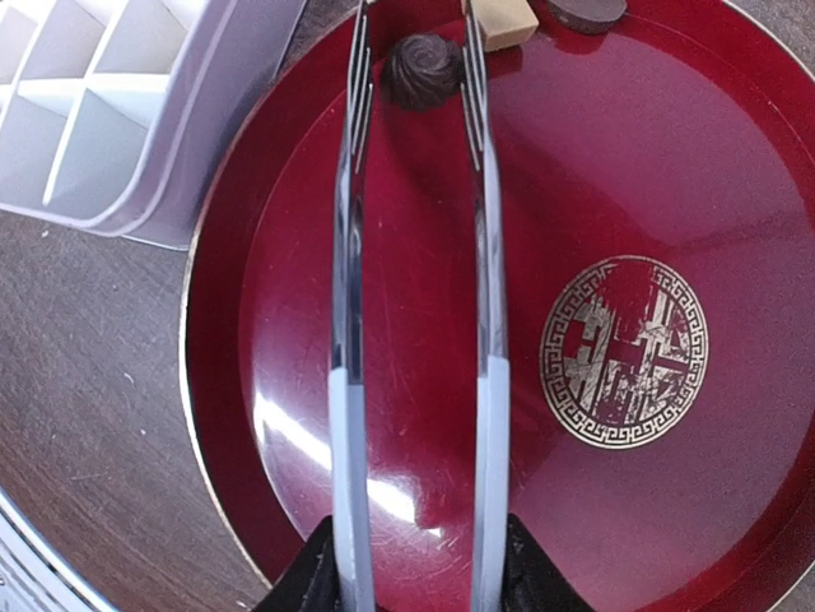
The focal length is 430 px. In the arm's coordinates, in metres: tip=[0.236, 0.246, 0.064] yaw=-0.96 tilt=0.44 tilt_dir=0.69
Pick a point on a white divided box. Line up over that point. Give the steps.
White divided box: pixel (129, 94)
Going straight down, the gripper lands at: (425, 464)
Offset right in the picture ≈ -0.087 m
Offset up in the picture ≈ 0.121 m
Picture right, in the arm's axes = (cos(yaw), sin(yaw)) = (cos(-0.96), sin(-0.96)) = (0.574, -0.819)
Picture up, in the arm's axes = (-sin(yaw), cos(yaw)) = (0.819, 0.574)
Move = offset right * picture right + offset up * picture up = -0.087 * (0.574, -0.819) + 0.121 * (0.819, 0.574) = (0.049, 0.141) m
Goal = tip + move = (0.236, 0.246) + (0.049, 0.141) = (0.285, 0.387) m
Length of the move = sqrt(0.049^2 + 0.141^2) = 0.149 m
Lined up already (within 0.02 m)? 0.149 >= 0.02, so no
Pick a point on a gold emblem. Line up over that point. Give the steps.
Gold emblem: pixel (624, 344)
Going straight down, the gripper lands at: (425, 464)
Offset right in the picture ≈ 0.072 m
Offset up in the picture ≈ 0.040 m
Picture right, in the arm's axes = (cos(yaw), sin(yaw)) = (cos(-0.96), sin(-0.96)) = (0.574, -0.819)
Picture up, in the arm's axes = (-sin(yaw), cos(yaw)) = (0.819, 0.574)
Move = offset right * picture right + offset up * picture up = 0.072 * (0.574, -0.819) + 0.040 * (0.819, 0.574) = (0.074, -0.036) m
Goal = tip + move = (0.236, 0.246) + (0.074, -0.036) = (0.310, 0.210) m
Length of the move = sqrt(0.074^2 + (-0.036)^2) = 0.082 m
Lined up already (within 0.02 m)? 0.082 >= 0.02, so no
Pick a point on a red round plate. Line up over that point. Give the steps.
Red round plate: pixel (655, 140)
Going straight down, the gripper lands at: (425, 464)
Offset right in the picture ≈ 0.089 m
Offset up in the picture ≈ 0.116 m
Picture right, in the arm's axes = (cos(yaw), sin(yaw)) = (cos(-0.96), sin(-0.96)) = (0.574, -0.819)
Picture up, in the arm's axes = (-sin(yaw), cos(yaw)) = (0.819, 0.574)
Move = offset right * picture right + offset up * picture up = 0.089 * (0.574, -0.819) + 0.116 * (0.819, 0.574) = (0.146, -0.006) m
Goal = tip + move = (0.236, 0.246) + (0.146, -0.006) = (0.382, 0.240) m
Length of the move = sqrt(0.146^2 + (-0.006)^2) = 0.146 m
Lined up already (within 0.02 m)? 0.146 >= 0.02, so no
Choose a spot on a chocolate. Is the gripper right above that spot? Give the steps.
Chocolate: pixel (423, 73)
Going straight down, the gripper lands at: (425, 464)
Offset right in the picture ≈ 0.002 m
Offset up in the picture ≈ 0.129 m
Picture right, in the arm's axes = (cos(yaw), sin(yaw)) = (cos(-0.96), sin(-0.96)) = (0.574, -0.819)
Picture up, in the arm's axes = (-sin(yaw), cos(yaw)) = (0.819, 0.574)
Move = offset right * picture right + offset up * picture up = 0.002 * (0.574, -0.819) + 0.129 * (0.819, 0.574) = (0.107, 0.072) m
Goal = tip + move = (0.236, 0.246) + (0.107, 0.072) = (0.343, 0.318) m
Length of the move = sqrt(0.107^2 + 0.072^2) = 0.129 m
Lined up (within 0.02 m)? 0.129 >= 0.02, so no
